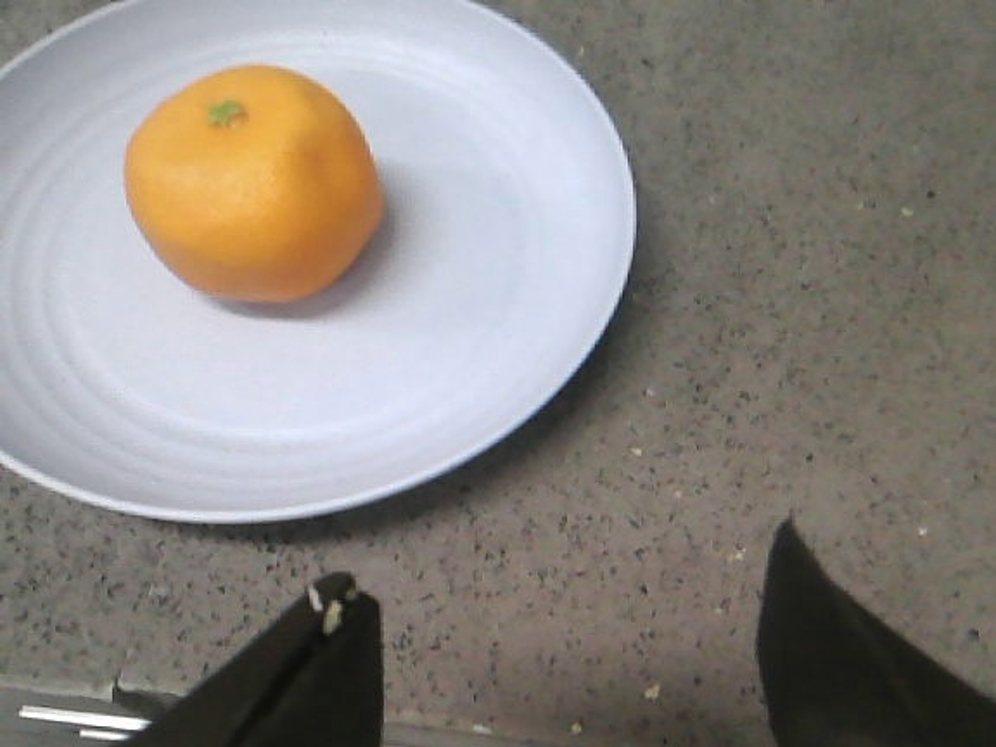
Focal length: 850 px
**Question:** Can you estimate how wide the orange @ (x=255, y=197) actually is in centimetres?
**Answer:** 7.1 centimeters

